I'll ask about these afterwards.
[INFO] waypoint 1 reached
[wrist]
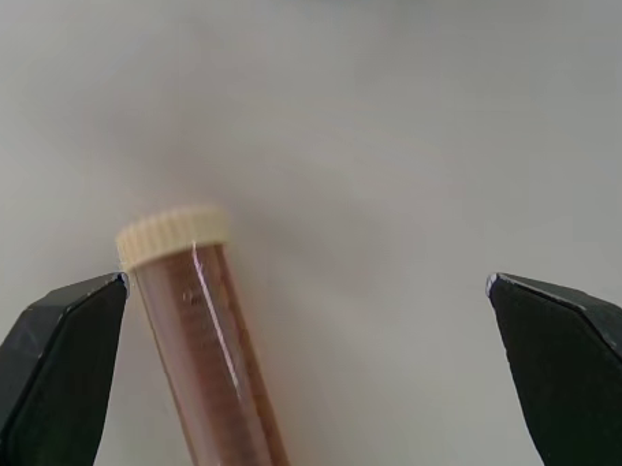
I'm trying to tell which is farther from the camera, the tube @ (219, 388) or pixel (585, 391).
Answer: The tube @ (219, 388).
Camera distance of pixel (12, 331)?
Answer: About 7.0 cm.
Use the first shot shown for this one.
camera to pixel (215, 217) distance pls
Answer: About 17.6 cm.
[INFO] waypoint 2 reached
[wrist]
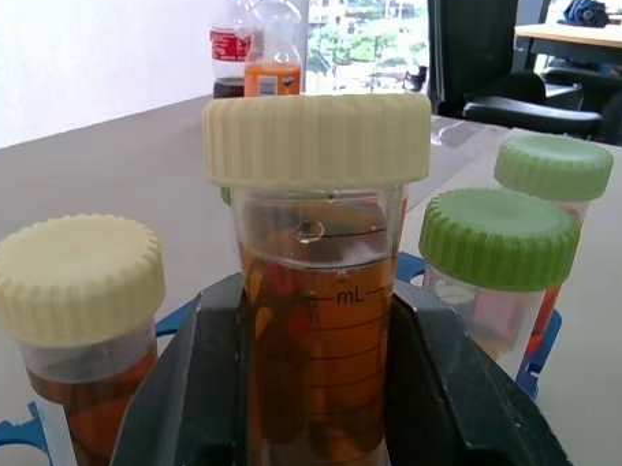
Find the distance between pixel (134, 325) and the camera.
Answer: About 11.6 cm.
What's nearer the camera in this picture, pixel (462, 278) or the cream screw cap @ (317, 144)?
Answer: The cream screw cap @ (317, 144).
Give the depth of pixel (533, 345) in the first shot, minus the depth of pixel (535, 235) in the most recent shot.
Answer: -4.6 cm.
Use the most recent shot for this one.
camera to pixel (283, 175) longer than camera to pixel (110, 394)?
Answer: No.
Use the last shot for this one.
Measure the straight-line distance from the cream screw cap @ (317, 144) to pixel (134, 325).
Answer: About 6.8 cm.
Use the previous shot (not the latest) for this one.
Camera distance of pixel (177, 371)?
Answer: About 16.6 cm.
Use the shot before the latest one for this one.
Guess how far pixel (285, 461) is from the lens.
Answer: About 16.7 cm.
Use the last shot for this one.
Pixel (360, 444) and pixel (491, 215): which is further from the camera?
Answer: Pixel (491, 215).
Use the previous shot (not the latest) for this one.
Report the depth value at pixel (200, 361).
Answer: About 16.4 cm.
